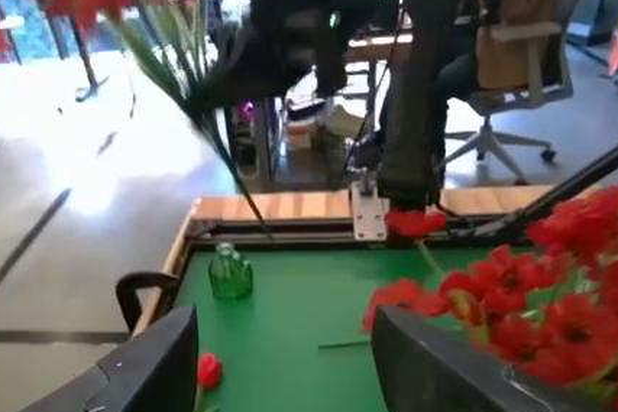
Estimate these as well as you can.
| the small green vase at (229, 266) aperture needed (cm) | 7 |
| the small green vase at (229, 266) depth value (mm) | 701 |
